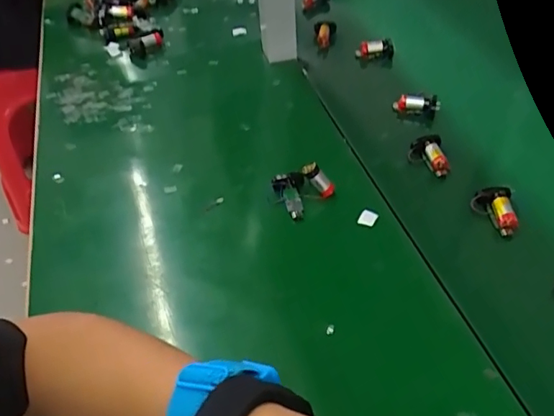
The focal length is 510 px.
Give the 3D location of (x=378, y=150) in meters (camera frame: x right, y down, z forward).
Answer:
(0.118, -0.067, 0.592)

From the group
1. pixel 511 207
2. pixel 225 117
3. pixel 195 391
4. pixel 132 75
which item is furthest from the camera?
pixel 132 75

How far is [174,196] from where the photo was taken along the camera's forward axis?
1.710 feet

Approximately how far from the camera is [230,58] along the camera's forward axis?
705 mm

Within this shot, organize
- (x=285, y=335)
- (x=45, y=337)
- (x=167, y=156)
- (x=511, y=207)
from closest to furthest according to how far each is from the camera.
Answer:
(x=45, y=337) → (x=285, y=335) → (x=511, y=207) → (x=167, y=156)

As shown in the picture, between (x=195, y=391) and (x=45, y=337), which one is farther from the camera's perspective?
(x=45, y=337)

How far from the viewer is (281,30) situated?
0.705 m

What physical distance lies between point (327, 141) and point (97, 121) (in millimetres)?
279

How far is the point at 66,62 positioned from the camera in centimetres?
73.1

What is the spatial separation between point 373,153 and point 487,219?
15.1 cm

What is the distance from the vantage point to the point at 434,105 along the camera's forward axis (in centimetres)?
61.9

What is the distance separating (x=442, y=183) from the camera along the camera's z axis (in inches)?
21.51

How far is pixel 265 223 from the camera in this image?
1.609 ft

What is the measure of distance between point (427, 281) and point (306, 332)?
0.380 ft

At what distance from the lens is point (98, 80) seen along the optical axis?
2.210ft

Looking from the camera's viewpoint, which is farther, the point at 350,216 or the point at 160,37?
the point at 160,37

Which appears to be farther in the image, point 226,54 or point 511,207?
point 226,54

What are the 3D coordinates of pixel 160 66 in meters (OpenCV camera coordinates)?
(-0.169, -0.204, 0.735)

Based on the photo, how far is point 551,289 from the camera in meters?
0.442

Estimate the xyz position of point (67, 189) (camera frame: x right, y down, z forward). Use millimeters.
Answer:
(-224, -20, 546)

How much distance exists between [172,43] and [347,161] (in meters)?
0.346

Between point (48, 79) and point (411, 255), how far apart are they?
0.527 meters

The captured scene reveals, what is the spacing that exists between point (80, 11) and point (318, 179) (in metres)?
0.514
